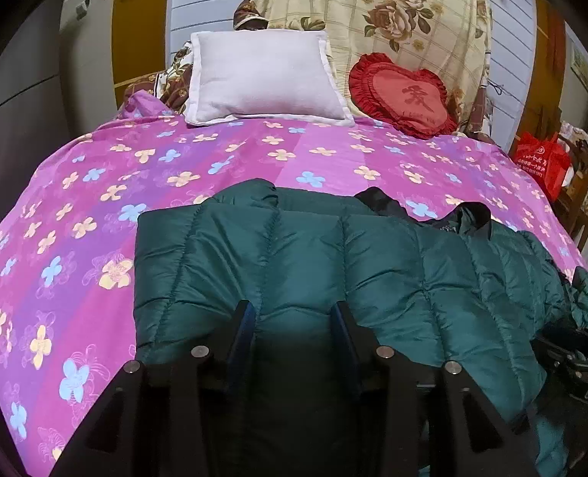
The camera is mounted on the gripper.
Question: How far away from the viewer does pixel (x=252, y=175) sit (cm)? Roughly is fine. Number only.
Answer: 28

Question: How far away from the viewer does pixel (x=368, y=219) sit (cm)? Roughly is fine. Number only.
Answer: 15

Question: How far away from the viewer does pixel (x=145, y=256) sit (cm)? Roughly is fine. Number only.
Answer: 12

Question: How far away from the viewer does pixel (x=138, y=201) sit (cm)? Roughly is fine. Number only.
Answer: 23

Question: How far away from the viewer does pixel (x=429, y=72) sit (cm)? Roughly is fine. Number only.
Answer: 64

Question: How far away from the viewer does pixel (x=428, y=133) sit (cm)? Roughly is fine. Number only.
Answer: 65

